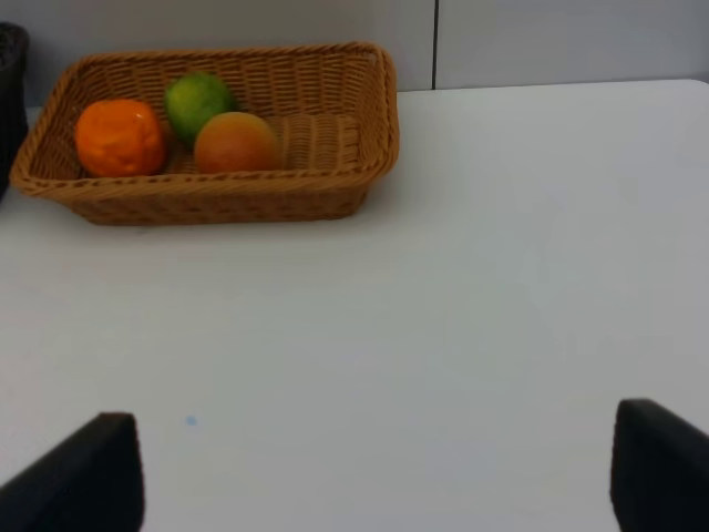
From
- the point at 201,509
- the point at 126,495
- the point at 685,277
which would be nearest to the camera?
the point at 126,495

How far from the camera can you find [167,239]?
544 mm

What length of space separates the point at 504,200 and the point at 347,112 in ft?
0.588

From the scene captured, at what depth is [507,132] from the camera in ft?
2.032

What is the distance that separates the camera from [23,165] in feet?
1.688

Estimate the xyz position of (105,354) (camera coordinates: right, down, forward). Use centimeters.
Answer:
(-17.3, 6.0, 46.9)

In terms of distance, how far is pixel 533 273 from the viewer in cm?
50.2

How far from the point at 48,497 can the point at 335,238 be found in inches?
17.75

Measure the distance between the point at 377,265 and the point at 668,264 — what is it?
0.215 metres

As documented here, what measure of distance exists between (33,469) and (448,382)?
363 mm

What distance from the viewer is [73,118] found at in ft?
1.937

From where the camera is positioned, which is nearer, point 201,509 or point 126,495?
point 126,495

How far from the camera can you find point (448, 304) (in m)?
0.486

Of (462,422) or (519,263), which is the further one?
(519,263)

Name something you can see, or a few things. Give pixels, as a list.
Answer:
- tan basket [334, 166]

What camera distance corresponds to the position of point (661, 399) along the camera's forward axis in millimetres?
427

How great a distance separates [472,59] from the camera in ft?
2.134

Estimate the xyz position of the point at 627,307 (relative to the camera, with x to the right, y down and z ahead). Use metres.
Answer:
(0.190, 0.028, 0.477)
